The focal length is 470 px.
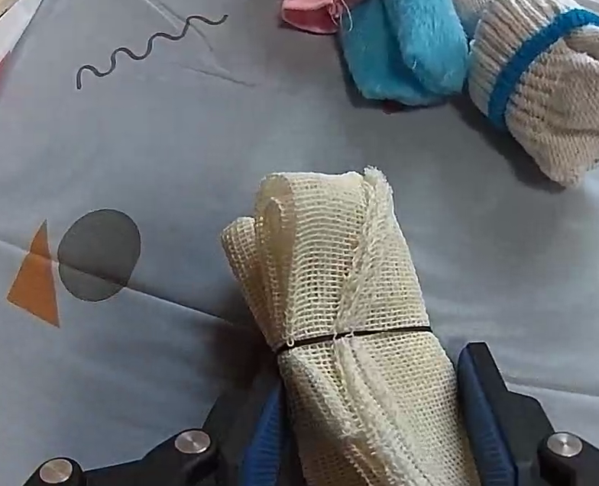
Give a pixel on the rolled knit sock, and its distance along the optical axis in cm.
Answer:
(564, 86), 11.2 cm

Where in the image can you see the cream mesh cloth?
(357, 368)

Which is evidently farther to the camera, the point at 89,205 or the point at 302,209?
the point at 89,205

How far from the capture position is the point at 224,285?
0.446 ft

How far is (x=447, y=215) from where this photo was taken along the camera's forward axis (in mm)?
141

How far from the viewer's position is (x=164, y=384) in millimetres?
125

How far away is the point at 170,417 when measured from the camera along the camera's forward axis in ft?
0.397

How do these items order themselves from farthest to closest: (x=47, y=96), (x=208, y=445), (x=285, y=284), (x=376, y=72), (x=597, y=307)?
1. (x=47, y=96)
2. (x=376, y=72)
3. (x=597, y=307)
4. (x=285, y=284)
5. (x=208, y=445)

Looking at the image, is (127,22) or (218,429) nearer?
(218,429)

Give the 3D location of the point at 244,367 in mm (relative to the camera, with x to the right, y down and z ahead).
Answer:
(-16, 34, 126)

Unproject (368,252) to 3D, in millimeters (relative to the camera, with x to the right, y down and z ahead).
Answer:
(16, 2, 109)

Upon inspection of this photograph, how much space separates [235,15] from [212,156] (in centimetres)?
7.4

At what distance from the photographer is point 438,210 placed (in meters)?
0.142

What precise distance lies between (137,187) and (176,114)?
0.031 meters

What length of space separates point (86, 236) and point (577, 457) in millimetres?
148

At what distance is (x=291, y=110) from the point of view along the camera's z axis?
0.160m

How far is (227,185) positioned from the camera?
150 millimetres

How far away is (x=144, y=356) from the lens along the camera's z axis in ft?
0.422

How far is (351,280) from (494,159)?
78 mm
